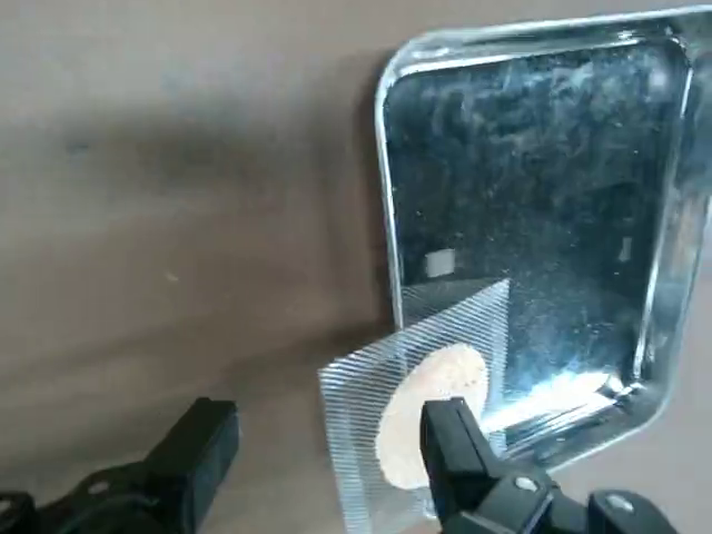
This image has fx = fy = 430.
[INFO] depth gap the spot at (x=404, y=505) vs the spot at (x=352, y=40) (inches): 2.4
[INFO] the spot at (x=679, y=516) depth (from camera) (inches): 16.6
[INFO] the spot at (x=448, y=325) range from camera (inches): 8.6
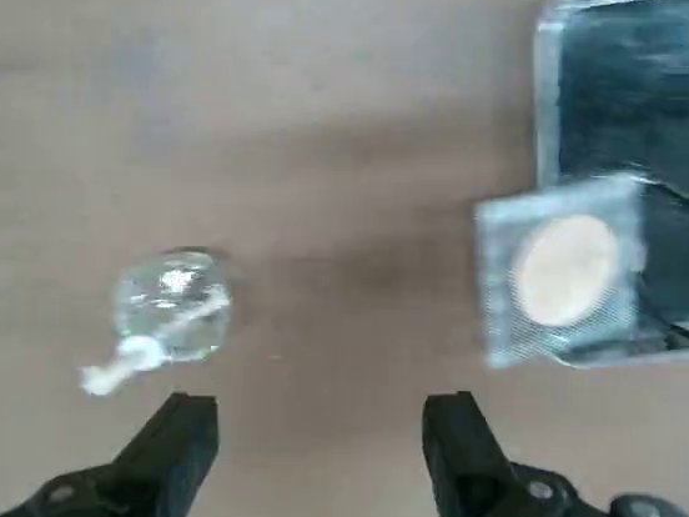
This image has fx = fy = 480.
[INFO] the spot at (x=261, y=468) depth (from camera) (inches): 17.0
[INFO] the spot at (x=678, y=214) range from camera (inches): 13.3
